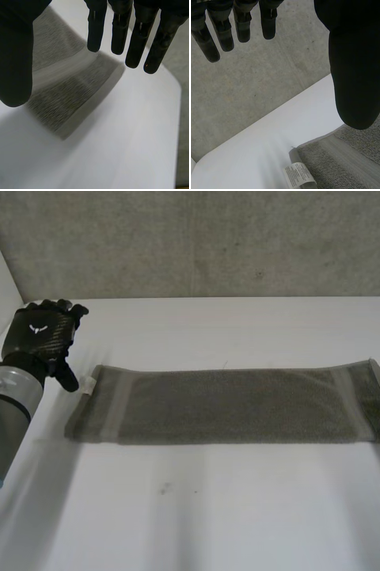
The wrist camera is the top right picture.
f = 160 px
depth excess of point x=284, y=7 over point x=298, y=165 - 34.5 cm
depth excess of point x=251, y=64 over the white care label near x=299, y=176 - 36.0 cm
depth excess of point x=279, y=112 over point x=234, y=180 - 25.9 cm
depth excess of point x=292, y=64 over point x=278, y=157 - 32.5 cm
dist point x=279, y=112 to the white care label near x=299, y=176 - 35.9 cm
